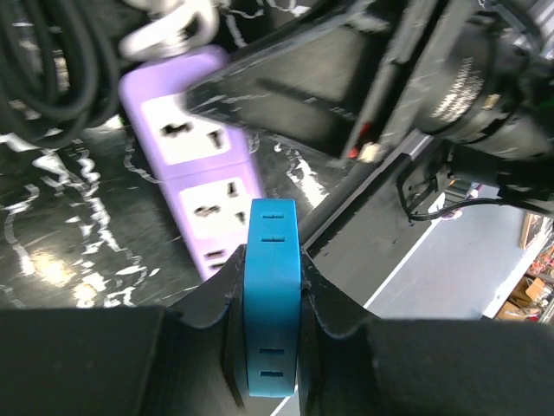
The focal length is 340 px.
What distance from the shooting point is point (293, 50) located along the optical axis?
0.469ft

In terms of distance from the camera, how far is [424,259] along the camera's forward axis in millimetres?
451

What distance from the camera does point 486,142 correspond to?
0.607 feet

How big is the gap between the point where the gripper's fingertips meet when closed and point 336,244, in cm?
19.2

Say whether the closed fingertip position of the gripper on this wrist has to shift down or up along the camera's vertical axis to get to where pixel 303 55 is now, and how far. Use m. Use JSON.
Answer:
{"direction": "up", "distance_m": 0.086}

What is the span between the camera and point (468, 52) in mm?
155

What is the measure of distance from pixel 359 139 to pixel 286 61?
0.049 m

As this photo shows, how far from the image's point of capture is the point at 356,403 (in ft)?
0.150

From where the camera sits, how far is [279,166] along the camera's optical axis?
0.855 ft

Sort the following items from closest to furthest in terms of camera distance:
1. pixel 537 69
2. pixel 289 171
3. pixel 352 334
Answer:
pixel 352 334
pixel 537 69
pixel 289 171

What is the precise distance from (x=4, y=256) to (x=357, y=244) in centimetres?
28.6

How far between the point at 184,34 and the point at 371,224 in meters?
0.260

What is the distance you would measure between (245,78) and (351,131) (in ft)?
0.175

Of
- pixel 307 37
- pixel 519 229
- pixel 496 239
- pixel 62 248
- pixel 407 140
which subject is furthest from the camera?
pixel 519 229

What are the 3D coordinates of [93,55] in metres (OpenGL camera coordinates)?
(-0.082, 0.068, -0.147)

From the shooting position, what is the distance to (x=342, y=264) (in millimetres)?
346

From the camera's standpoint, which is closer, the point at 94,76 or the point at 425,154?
the point at 94,76

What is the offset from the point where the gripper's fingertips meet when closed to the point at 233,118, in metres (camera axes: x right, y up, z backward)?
(-0.019, 0.062, -0.007)

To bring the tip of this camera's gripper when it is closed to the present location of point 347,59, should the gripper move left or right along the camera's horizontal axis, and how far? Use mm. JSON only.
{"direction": "right", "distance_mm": 32}

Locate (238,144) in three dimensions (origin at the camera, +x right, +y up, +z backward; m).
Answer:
(-0.021, 0.035, -0.177)

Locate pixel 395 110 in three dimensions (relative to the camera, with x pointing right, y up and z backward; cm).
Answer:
(5.3, 4.5, -15.2)

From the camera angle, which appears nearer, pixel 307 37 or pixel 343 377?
pixel 343 377

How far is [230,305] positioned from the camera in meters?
0.082

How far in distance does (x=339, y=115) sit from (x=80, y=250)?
16.3 cm

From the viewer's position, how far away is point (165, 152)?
0.563 ft

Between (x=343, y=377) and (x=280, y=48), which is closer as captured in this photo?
(x=343, y=377)

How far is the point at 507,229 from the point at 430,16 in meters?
0.603
